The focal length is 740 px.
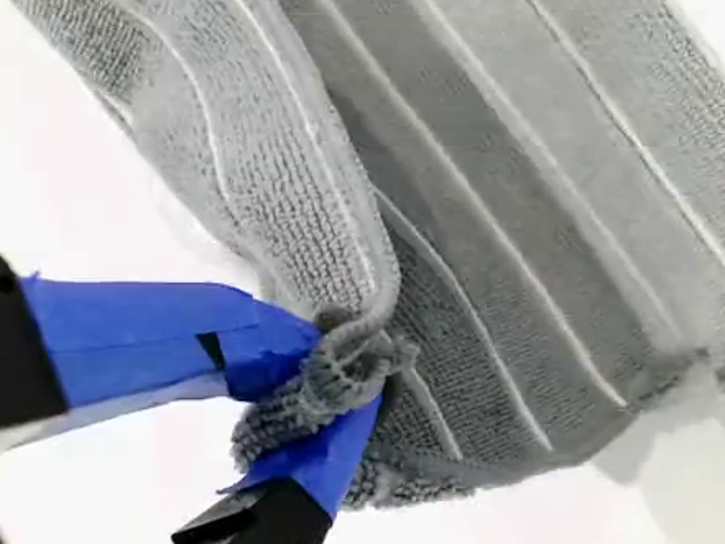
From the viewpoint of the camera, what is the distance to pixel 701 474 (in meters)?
0.18

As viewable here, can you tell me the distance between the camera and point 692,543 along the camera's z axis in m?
0.18

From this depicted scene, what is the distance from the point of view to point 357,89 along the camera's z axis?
0.18 metres

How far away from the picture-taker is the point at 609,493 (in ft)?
0.63

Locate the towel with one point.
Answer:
(548,188)

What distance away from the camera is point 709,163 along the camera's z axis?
0.15 m

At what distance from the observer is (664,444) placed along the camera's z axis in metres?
0.18

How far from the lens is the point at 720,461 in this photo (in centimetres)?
17.5

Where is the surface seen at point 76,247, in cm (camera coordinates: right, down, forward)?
(-13.5, -1.1, 36.7)

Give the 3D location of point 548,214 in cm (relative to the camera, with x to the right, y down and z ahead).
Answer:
(4.2, -1.3, 16.6)

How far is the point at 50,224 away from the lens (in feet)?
1.25

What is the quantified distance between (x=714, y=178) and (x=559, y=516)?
104 mm
